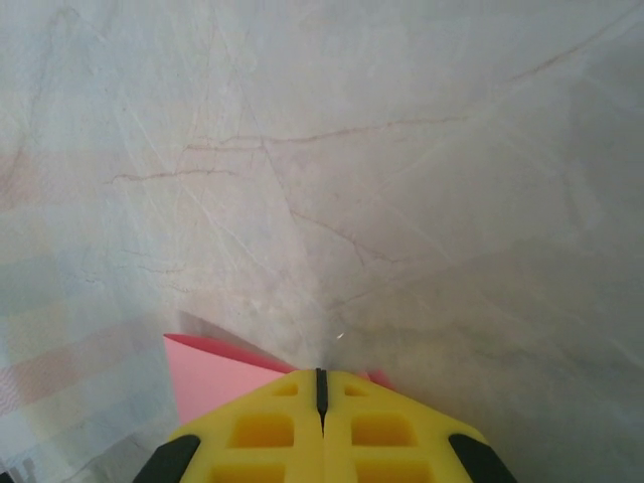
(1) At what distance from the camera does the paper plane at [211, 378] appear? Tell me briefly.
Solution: Seen from the camera, the paper plane at [211, 378] lies at a depth of 12.0 centimetres.
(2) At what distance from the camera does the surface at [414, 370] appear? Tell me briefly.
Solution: Seen from the camera, the surface at [414, 370] lies at a depth of 7.8 centimetres.
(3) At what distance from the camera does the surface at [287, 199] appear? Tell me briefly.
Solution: Seen from the camera, the surface at [287, 199] lies at a depth of 8.9 centimetres.
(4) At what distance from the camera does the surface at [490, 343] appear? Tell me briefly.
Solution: Seen from the camera, the surface at [490, 343] lies at a depth of 6.7 centimetres.
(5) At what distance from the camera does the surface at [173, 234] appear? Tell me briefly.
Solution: Seen from the camera, the surface at [173, 234] lies at a depth of 12.2 centimetres.
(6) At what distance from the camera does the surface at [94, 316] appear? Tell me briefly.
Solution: Seen from the camera, the surface at [94, 316] lies at a depth of 18.0 centimetres.
